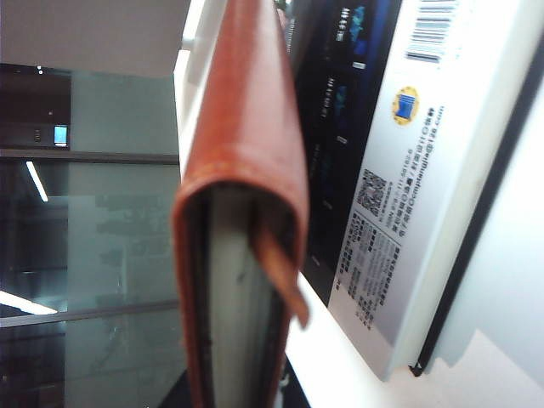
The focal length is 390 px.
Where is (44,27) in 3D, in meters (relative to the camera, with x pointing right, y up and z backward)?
(-0.364, 0.275, -0.606)

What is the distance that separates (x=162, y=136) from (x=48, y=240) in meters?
1.20

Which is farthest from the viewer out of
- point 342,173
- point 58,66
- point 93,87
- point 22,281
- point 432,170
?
point 93,87

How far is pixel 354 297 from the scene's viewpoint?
0.631 feet

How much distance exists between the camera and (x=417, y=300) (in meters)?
0.16

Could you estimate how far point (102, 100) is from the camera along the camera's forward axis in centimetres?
322.4

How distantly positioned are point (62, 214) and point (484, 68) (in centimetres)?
326.3

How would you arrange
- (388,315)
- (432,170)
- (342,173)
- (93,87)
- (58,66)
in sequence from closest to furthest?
(432,170) < (388,315) < (342,173) < (58,66) < (93,87)

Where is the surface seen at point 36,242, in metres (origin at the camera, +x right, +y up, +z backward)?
(-1.757, -0.291, -2.836)

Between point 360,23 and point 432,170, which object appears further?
point 360,23

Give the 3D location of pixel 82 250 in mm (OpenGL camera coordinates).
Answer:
(-1444, -352, -2879)

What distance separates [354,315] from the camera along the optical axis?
0.629ft

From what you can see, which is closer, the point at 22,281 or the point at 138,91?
the point at 22,281

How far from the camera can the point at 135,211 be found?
3074mm

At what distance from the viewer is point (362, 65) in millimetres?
184

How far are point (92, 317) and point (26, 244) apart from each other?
0.72 m

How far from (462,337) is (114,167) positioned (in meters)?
3.27

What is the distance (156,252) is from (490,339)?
3.10 meters

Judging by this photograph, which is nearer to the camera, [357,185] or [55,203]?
[357,185]

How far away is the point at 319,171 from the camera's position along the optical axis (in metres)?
0.22

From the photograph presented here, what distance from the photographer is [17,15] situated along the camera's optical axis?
0.57 metres

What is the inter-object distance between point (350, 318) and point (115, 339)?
3010 millimetres

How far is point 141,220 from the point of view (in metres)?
3.07
